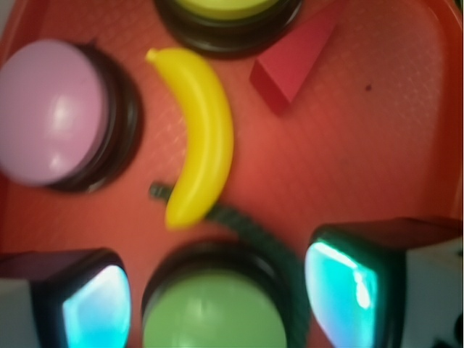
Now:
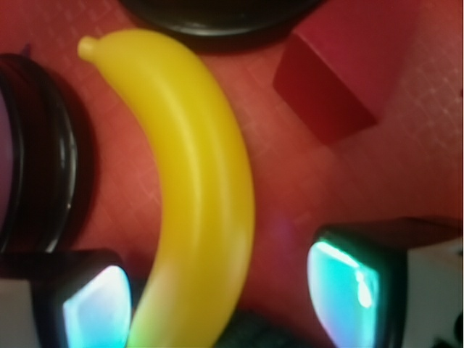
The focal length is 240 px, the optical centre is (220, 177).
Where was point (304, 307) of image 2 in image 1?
[258, 204]
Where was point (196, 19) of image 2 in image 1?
[209, 40]
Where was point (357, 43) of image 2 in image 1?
[285, 66]
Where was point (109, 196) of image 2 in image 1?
[151, 137]
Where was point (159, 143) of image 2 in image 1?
[189, 107]
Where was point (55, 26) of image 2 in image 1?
[115, 28]
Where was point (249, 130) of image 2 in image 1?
[234, 104]
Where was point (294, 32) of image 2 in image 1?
[257, 59]
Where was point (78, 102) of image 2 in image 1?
[133, 80]
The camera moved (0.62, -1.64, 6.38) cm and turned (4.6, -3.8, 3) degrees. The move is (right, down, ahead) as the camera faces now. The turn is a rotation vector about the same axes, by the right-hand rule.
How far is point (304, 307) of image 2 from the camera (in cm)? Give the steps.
Match in image 1: (258, 204)
Lens distortion: too large to triangulate
Depth ≈ 7.5 cm
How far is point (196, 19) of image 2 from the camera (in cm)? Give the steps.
Match in image 1: (209, 40)
Lens distortion: too large to triangulate
Depth ≈ 6.9 cm
